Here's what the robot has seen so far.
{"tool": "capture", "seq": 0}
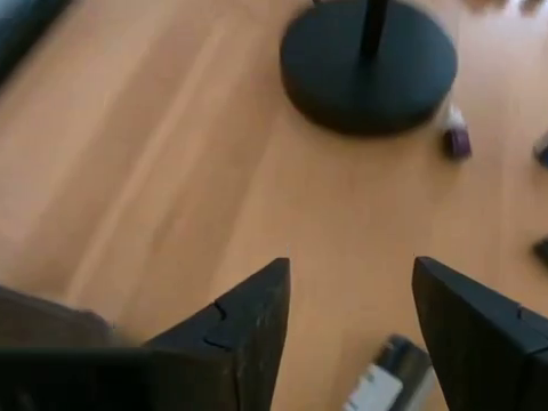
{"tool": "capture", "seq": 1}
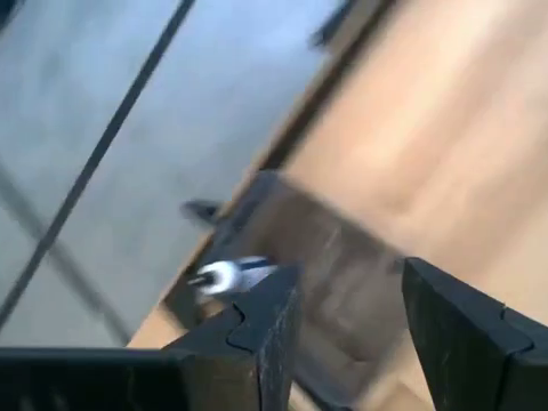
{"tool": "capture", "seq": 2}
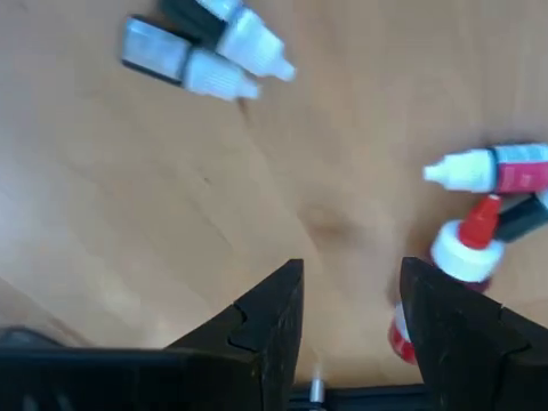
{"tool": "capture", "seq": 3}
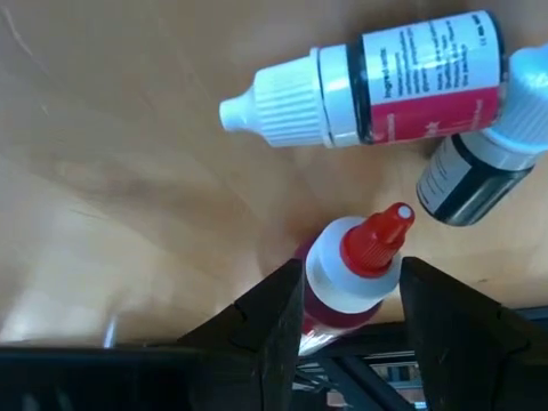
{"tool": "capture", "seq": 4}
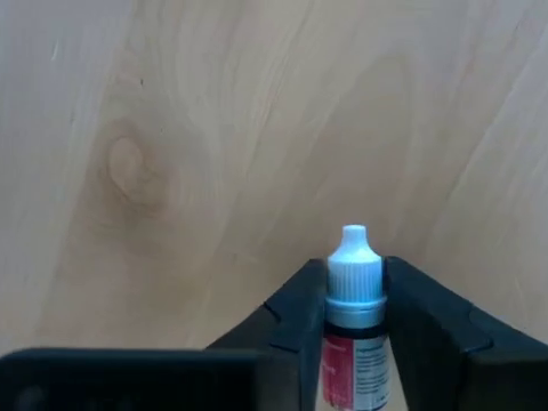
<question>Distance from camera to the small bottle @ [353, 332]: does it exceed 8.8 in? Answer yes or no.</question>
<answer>no</answer>
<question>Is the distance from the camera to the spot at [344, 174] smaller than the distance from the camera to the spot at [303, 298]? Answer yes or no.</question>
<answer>no</answer>
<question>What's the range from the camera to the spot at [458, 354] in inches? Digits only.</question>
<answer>2.2</answer>
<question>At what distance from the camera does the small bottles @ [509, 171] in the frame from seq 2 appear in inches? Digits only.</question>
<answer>5.1</answer>
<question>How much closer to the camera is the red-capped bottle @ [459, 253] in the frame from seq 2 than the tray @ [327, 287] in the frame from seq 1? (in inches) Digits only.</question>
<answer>9.5</answer>
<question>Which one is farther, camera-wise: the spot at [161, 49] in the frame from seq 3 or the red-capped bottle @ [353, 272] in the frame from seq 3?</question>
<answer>red-capped bottle @ [353, 272] in the frame from seq 3</answer>
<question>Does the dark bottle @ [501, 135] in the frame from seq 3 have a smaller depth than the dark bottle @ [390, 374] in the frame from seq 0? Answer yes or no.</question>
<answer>yes</answer>
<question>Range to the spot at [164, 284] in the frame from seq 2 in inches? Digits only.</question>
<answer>9.8</answer>
